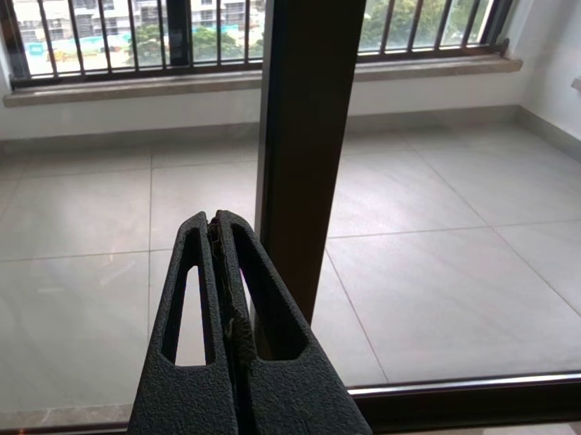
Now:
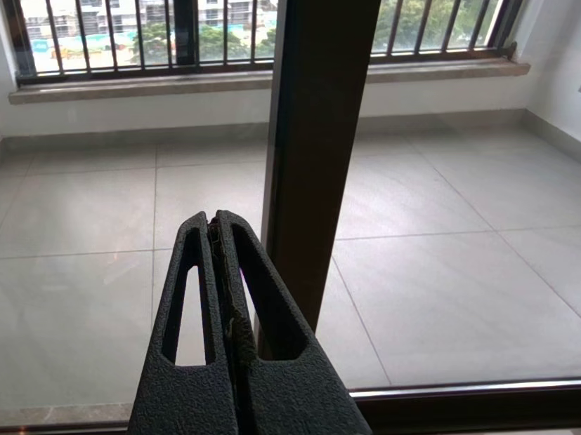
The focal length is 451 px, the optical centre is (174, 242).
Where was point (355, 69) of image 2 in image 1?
[343, 68]
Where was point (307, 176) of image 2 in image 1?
[298, 174]
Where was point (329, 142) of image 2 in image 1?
[318, 140]
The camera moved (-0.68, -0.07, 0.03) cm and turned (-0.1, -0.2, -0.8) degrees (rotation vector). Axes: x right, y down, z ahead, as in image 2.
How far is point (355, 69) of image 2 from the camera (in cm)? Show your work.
Match in image 1: (343, 68)
Lens distortion: small
Without the rotation = (343, 68) rotated by (0.1, 0.2, 0.8) degrees = (347, 69)
Shift in x = 347 − 355 = -8 px, too small to triangulate
Estimated depth ≈ 41.0 cm
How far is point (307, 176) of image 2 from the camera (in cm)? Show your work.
Match in image 1: (298, 174)
Lens distortion: small
Without the rotation = (298, 174) rotated by (0.1, 0.2, 0.8) degrees = (301, 175)
Shift in x = 301 − 307 = -6 px, too small to triangulate
Estimated depth ≈ 48.3 cm
